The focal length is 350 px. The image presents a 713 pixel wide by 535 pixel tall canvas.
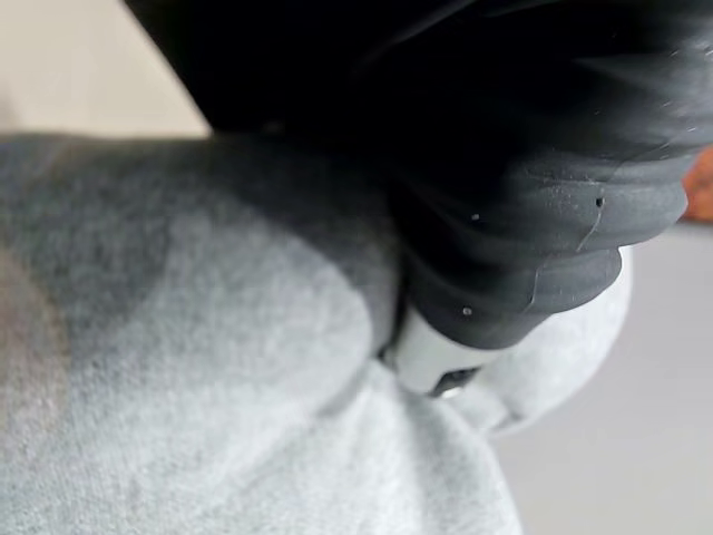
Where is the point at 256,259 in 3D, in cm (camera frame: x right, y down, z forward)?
(-2.4, -0.6, 7.7)

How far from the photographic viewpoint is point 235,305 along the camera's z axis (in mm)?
76

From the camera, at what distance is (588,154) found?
5.7 centimetres

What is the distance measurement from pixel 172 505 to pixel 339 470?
1.45 inches

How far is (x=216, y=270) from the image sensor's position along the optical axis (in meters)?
0.076

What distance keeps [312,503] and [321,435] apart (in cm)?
1.6

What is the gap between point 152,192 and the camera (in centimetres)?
7.7

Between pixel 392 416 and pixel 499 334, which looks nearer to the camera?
pixel 499 334

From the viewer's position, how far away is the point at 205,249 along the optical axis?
7.6 centimetres

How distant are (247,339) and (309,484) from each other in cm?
3.9

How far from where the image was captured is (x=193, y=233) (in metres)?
0.076

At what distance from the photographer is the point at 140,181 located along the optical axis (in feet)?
0.253

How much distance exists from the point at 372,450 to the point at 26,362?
78 mm

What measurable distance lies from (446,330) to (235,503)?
0.195 ft

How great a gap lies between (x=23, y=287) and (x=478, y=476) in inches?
4.76

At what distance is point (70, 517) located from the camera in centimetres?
6.9

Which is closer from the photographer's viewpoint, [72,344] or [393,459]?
[72,344]

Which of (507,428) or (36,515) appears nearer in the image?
(36,515)

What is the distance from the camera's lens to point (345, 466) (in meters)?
0.088

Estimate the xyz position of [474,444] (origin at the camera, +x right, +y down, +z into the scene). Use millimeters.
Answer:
(33, 47, 104)

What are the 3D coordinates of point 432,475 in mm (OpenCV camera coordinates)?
(20, 54, 100)
